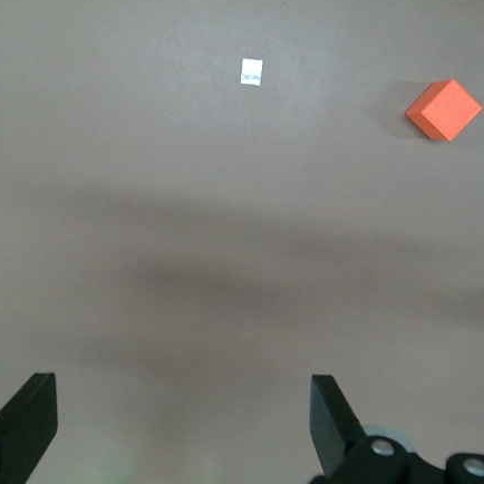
**Question:** To line the hand up with the small white tag, how far left or right, and how far up or down?
**Answer:** Approximately 5.8 centimeters to the right and 21.5 centimeters up.

**Question:** How far in front of the tool tip does the small white tag sit along the approach axis, ignoring sideways offset?
**Answer:** 38.1 centimeters in the pointing direction.

